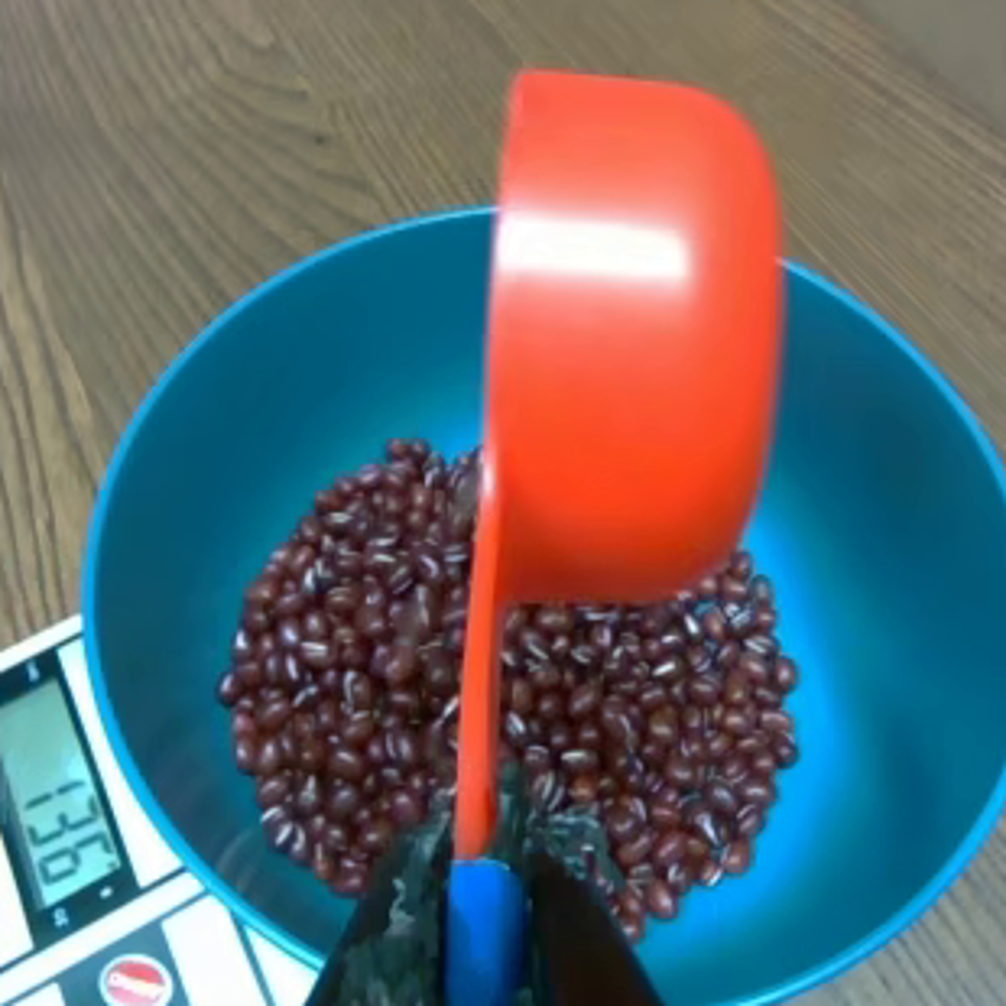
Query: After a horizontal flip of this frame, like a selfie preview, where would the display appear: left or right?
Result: right
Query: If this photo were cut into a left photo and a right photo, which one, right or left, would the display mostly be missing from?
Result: right
